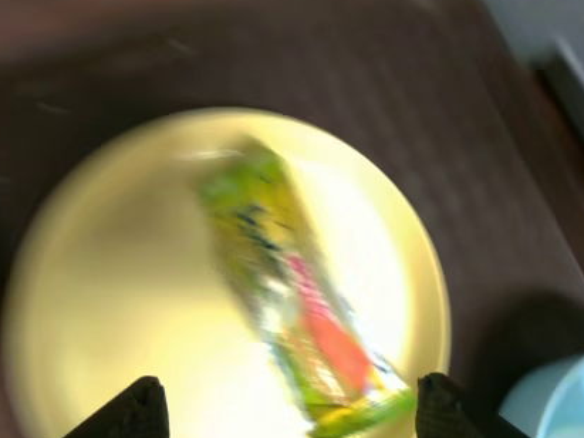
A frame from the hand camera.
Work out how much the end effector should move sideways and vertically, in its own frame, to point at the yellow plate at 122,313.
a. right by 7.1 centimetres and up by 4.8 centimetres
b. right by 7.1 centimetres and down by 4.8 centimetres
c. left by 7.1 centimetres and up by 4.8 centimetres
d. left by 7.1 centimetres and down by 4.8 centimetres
d
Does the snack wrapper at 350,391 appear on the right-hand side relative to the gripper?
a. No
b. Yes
b
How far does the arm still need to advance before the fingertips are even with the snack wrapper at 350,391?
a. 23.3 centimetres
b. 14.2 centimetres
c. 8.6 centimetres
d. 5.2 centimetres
c
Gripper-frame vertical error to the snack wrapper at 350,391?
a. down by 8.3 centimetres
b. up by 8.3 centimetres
a
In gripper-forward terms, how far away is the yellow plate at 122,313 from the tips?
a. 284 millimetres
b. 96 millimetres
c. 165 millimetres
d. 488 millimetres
b
